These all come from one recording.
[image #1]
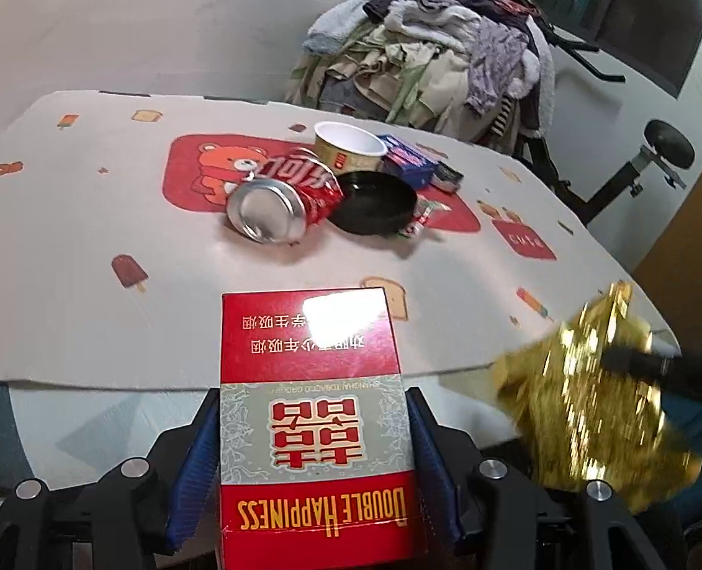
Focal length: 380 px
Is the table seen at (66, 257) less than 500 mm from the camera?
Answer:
Yes
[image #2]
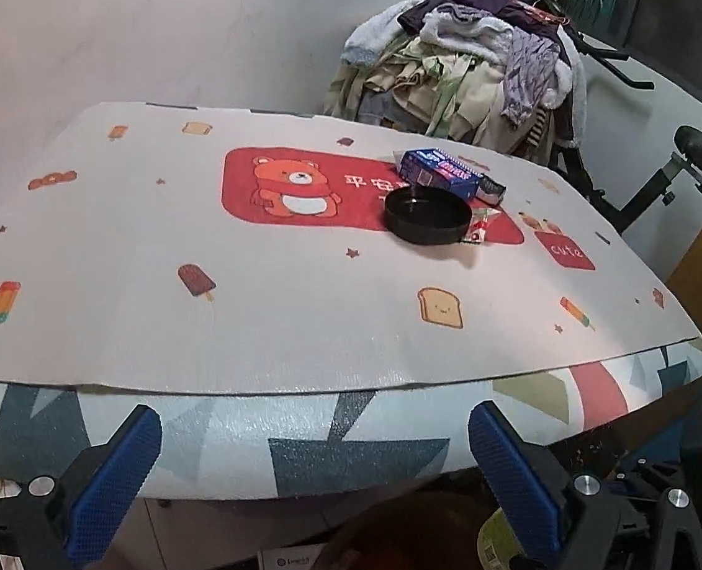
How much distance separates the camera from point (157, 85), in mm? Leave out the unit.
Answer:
944
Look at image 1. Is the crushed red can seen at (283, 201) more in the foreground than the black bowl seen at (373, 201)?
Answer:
Yes
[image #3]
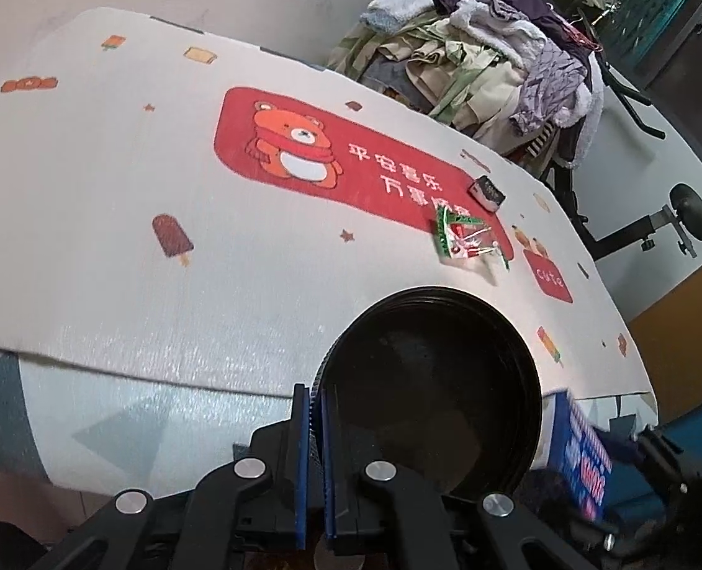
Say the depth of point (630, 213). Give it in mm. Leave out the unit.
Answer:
1224
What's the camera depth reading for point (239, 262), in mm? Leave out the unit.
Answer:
244
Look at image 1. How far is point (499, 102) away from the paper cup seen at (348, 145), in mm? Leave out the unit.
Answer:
749
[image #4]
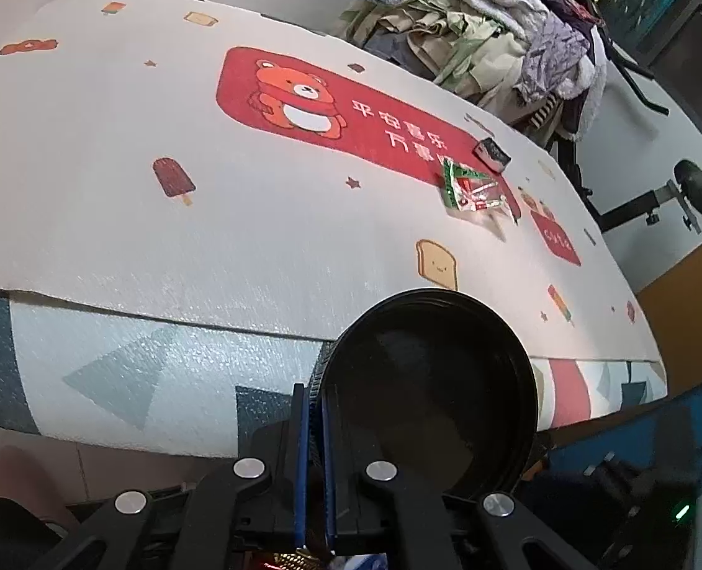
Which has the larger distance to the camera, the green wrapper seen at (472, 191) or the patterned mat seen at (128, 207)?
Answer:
green wrapper
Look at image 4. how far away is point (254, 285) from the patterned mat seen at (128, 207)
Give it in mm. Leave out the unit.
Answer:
87
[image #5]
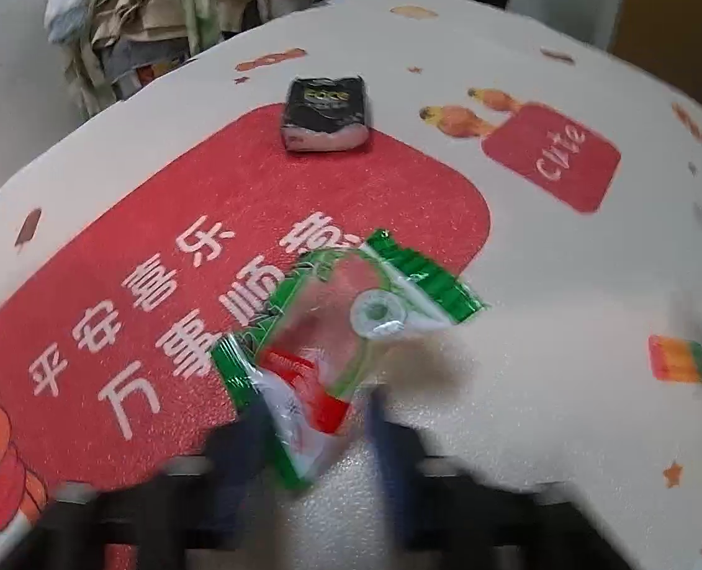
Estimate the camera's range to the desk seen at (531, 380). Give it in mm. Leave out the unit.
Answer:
130
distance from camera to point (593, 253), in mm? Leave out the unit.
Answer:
159
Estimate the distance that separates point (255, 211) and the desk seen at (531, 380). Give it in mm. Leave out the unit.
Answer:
145
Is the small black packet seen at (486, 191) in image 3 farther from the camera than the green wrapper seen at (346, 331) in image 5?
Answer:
Yes
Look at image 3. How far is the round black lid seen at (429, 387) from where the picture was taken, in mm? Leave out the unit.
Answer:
146
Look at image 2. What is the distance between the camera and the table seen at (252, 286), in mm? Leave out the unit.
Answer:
287
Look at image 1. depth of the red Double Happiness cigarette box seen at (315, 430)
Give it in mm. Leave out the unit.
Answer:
101
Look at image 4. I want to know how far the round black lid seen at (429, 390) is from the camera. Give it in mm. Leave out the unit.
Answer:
146
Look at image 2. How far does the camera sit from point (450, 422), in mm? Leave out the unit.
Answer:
247
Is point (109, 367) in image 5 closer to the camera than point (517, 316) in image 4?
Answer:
Yes
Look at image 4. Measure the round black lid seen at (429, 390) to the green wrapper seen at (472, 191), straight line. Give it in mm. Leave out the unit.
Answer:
275
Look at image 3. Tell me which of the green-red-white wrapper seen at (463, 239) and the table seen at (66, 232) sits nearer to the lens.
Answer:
table
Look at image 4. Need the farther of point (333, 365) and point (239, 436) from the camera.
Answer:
point (239, 436)
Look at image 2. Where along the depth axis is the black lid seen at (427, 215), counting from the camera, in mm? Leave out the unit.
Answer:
410
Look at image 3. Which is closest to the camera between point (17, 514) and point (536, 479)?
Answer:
point (536, 479)
